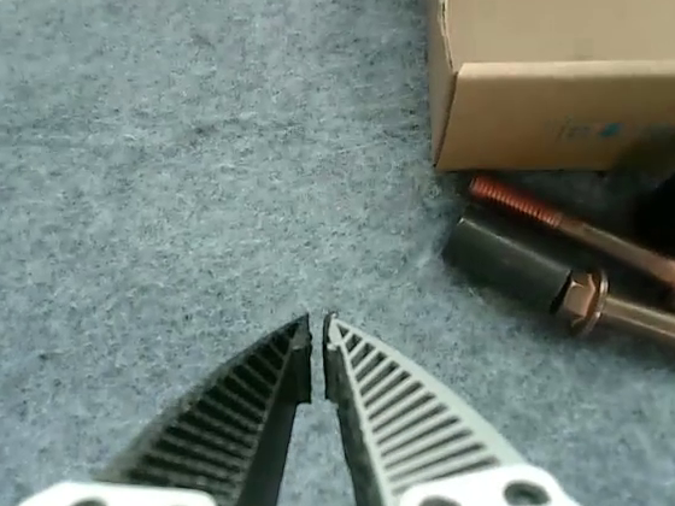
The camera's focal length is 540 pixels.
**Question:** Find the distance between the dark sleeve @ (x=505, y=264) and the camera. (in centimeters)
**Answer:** It's about 15.5 centimeters away.

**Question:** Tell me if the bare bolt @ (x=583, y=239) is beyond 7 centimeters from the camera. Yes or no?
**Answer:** yes

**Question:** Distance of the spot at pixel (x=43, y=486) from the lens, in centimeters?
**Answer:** I'd estimate 15.9 centimeters.

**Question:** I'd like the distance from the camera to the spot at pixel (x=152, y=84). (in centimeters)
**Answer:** About 20.0 centimeters.

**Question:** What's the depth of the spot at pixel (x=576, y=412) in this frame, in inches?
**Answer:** Somewhere near 6.0 inches.

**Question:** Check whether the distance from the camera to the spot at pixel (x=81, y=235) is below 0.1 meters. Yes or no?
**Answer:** no

